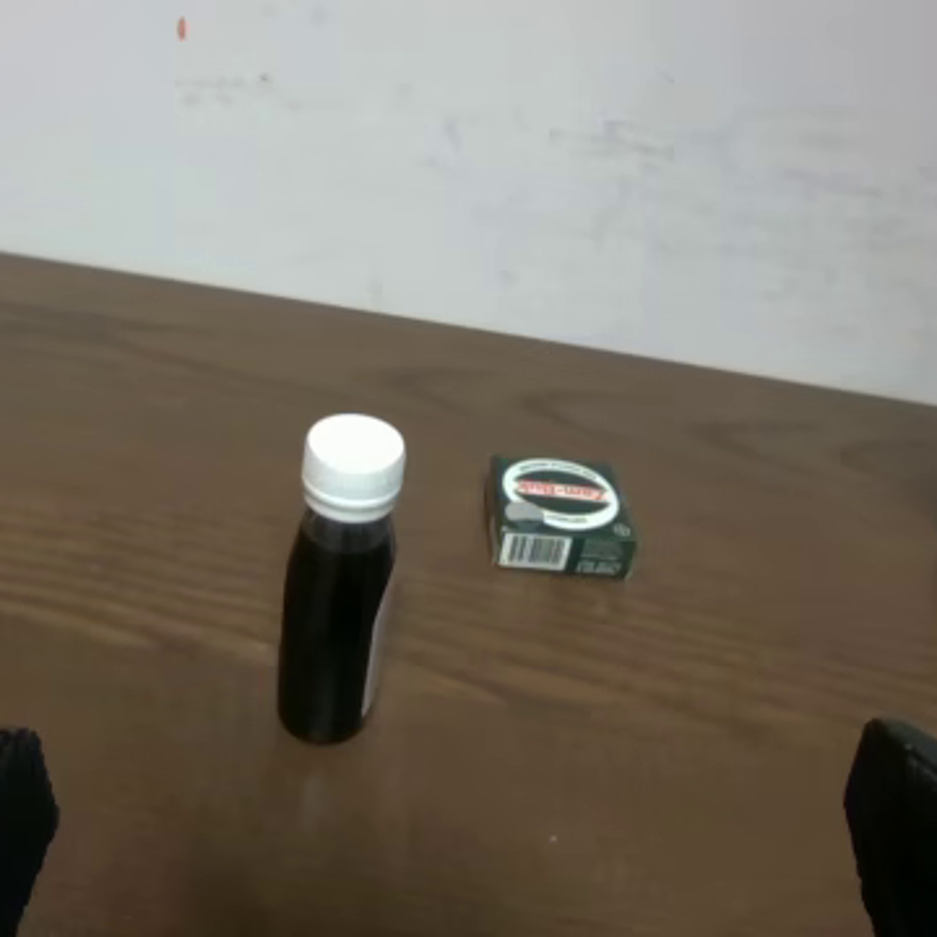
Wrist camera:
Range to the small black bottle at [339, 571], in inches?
Roughly 10.1 in
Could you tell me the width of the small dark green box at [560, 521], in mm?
Roughly 66 mm
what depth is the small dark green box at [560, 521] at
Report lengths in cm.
Roughly 38.1 cm
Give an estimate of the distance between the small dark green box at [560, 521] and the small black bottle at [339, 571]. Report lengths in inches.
Roughly 5.9 in
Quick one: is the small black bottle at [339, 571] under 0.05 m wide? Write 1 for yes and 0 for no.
1
